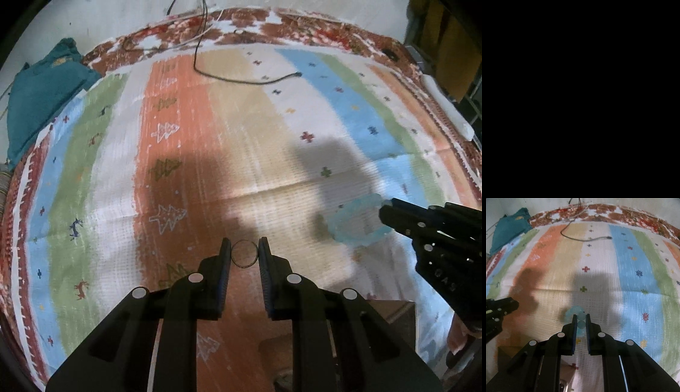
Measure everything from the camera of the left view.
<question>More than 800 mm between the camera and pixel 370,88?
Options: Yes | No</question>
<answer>No</answer>
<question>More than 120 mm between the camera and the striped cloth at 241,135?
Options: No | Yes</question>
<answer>Yes</answer>
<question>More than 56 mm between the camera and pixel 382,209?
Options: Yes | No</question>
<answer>Yes</answer>
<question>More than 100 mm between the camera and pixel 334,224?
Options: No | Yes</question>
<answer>Yes</answer>
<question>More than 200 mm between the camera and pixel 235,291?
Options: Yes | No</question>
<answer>No</answer>
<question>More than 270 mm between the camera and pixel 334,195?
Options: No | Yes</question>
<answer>No</answer>
